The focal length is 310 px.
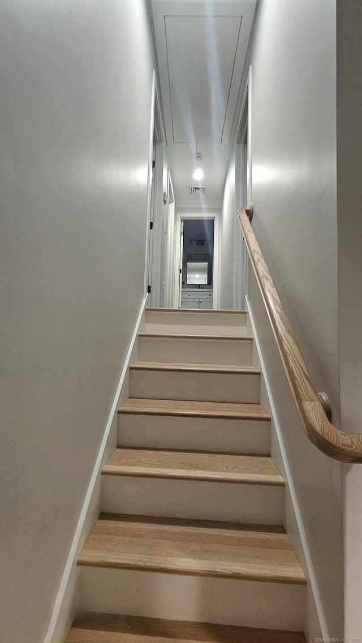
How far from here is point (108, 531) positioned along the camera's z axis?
122 centimetres

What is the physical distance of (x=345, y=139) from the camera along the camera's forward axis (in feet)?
2.71

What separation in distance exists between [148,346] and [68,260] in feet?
4.00

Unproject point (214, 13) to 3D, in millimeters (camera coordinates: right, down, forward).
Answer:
(249, -2322, 2365)

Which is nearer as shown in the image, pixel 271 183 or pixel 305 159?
pixel 305 159

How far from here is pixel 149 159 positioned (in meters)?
2.52

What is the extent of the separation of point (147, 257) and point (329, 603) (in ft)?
7.49

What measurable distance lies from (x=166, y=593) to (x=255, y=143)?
2515 mm

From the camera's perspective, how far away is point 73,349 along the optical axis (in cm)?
106

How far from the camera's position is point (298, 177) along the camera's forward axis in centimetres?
120

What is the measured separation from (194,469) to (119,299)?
2.95 ft

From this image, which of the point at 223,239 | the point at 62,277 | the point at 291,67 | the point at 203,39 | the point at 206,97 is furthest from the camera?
the point at 223,239

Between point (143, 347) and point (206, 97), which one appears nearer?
point (143, 347)

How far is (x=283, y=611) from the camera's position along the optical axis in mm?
1031

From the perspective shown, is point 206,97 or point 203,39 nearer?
point 203,39

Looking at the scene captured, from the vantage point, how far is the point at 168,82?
9.86ft

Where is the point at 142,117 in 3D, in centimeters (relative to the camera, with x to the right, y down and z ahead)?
(-27, -145, 223)

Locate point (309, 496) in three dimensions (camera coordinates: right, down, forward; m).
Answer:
(0.42, 0.57, 1.03)

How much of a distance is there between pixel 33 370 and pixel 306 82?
1316 millimetres

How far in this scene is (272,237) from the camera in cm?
164

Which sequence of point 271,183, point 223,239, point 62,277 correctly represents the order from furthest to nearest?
point 223,239
point 271,183
point 62,277

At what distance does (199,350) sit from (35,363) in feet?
4.60

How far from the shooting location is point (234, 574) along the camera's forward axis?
103cm
